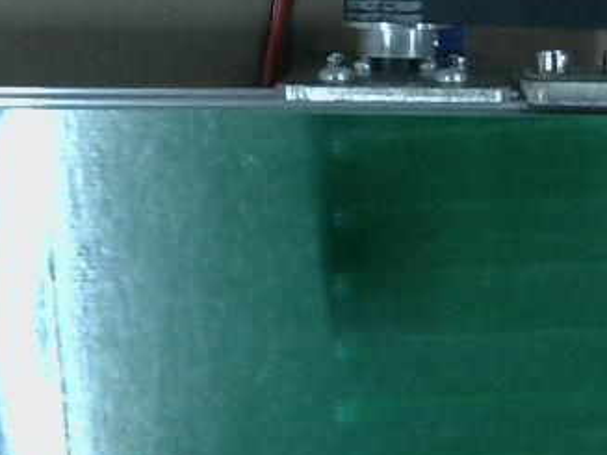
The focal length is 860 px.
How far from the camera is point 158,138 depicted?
182 mm

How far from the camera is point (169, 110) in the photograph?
180 millimetres

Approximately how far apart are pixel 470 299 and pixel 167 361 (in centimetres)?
6.8

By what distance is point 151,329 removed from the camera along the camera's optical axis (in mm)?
196

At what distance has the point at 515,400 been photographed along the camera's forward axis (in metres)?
0.19

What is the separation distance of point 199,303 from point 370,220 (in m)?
0.04

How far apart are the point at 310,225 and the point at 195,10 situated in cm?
8.8

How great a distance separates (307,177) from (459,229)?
3.4 cm

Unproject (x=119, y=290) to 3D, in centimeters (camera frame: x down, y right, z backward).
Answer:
(1.3, -4.0, -19.4)

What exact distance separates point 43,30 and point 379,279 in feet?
0.41

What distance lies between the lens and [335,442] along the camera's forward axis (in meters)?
0.20

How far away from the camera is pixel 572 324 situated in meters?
0.19

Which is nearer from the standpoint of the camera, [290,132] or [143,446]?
[290,132]

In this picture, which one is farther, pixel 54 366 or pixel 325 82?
pixel 54 366

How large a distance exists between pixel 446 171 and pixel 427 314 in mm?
32

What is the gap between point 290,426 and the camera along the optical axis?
200 mm

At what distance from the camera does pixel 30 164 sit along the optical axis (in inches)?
7.38

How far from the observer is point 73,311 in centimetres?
19.7

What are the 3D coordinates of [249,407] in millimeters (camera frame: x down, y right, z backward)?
(40, -12, -199)

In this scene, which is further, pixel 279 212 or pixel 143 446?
pixel 143 446

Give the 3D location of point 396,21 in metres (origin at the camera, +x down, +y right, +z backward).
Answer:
(-0.047, 0.021, -0.193)
